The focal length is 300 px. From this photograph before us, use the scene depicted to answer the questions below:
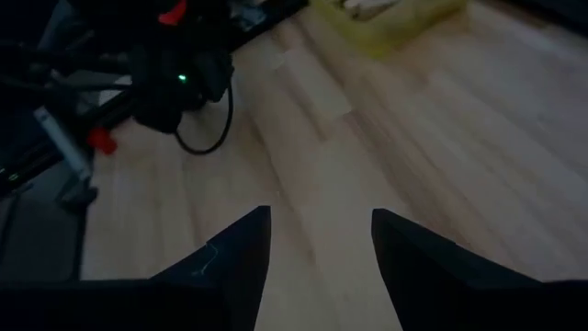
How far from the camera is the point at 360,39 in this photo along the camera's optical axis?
0.420 metres

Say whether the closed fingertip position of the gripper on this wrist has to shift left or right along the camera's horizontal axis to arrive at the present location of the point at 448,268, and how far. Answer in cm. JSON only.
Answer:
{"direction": "right", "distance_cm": 2.2}

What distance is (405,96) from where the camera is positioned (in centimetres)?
38.8

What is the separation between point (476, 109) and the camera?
1.117 ft

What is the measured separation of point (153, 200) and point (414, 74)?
42.3cm

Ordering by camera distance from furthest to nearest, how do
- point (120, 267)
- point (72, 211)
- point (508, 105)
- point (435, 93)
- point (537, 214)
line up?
point (72, 211)
point (120, 267)
point (435, 93)
point (508, 105)
point (537, 214)

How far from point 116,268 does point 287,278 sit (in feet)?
0.864

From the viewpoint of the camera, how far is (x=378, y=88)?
1.350ft

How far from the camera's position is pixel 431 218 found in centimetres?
29.8

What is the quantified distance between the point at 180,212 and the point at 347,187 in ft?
0.795

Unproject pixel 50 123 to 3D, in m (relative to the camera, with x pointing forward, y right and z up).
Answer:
(0.552, -0.460, 0.080)

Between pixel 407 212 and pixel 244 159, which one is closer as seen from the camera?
pixel 407 212

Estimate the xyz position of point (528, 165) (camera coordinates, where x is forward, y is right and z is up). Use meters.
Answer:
(0.289, 0.226, 0.001)

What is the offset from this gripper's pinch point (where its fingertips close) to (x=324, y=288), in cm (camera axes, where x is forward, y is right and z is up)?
(19.1, 1.8, -10.3)

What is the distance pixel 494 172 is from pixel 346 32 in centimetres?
29.0

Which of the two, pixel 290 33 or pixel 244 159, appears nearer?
pixel 244 159

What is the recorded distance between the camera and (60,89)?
23.21 inches

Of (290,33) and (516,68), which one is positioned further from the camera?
(290,33)

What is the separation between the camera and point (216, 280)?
0.058 meters

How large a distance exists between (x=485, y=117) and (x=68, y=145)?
68.4cm

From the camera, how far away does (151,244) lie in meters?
0.417

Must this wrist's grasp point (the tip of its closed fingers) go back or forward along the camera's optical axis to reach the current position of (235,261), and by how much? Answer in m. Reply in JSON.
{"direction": "back", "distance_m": 0.043}

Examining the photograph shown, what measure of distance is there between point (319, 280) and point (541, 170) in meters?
0.240

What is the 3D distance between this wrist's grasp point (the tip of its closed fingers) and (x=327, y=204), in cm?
24.2

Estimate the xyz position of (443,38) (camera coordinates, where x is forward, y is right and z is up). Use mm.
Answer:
(416, 205, 180)

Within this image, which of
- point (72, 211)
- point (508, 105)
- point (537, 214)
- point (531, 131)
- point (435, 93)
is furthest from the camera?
point (72, 211)

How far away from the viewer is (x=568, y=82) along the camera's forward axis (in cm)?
31.8
